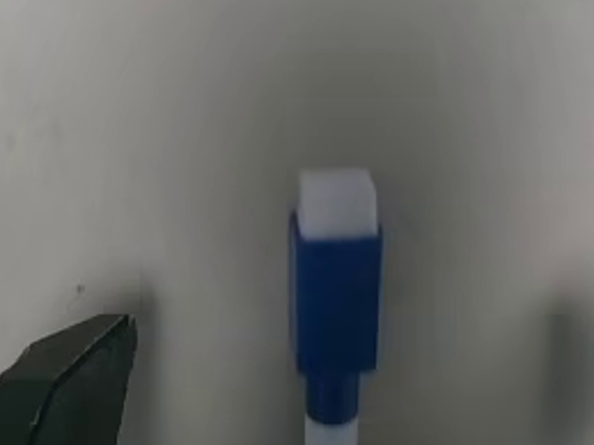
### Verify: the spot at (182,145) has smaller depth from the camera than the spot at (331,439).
Yes.

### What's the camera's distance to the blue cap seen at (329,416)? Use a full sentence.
Measured from the camera, the blue cap seen at (329,416) is 14.6 centimetres away.

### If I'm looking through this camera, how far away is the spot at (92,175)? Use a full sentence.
The z-distance from the camera to the spot at (92,175) is 13.4 centimetres.

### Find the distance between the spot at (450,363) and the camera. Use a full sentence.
The camera sees the spot at (450,363) at a depth of 15.8 centimetres.

